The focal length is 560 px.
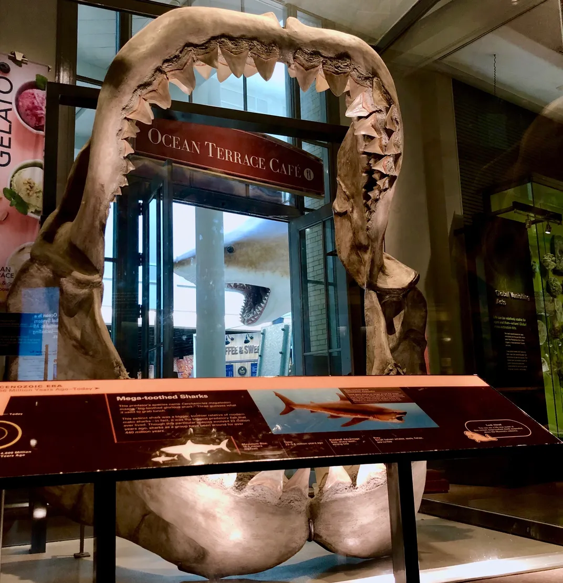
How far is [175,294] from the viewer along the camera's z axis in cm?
216

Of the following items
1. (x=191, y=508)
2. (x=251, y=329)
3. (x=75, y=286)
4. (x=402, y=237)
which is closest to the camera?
(x=191, y=508)

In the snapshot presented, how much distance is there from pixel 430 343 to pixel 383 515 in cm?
186

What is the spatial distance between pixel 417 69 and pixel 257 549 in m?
2.82

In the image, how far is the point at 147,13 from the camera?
7.29 feet

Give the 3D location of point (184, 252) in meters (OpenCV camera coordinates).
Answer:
(-0.39, -0.16, 2.24)

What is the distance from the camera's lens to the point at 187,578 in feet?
4.11

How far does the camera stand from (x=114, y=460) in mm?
708

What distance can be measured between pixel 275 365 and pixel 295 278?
1.69 feet

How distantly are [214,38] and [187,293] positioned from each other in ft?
3.78

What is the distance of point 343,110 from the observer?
2.87 meters

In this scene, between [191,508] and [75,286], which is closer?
[191,508]

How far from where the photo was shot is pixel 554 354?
2.51m

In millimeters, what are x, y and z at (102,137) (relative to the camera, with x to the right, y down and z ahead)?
(-395, -339, 1237)

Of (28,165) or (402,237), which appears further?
(402,237)

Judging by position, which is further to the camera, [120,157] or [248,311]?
[248,311]

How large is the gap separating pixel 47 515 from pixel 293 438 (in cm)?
115

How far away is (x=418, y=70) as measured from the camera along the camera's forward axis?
125 inches

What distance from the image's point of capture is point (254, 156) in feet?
7.88

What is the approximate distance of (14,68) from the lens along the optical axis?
2.21 metres

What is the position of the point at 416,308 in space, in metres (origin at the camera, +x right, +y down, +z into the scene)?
(0.41, 0.05, 1.69)

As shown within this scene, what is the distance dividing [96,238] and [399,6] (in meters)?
2.49

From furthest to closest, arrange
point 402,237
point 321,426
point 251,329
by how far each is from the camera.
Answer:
point 402,237, point 251,329, point 321,426
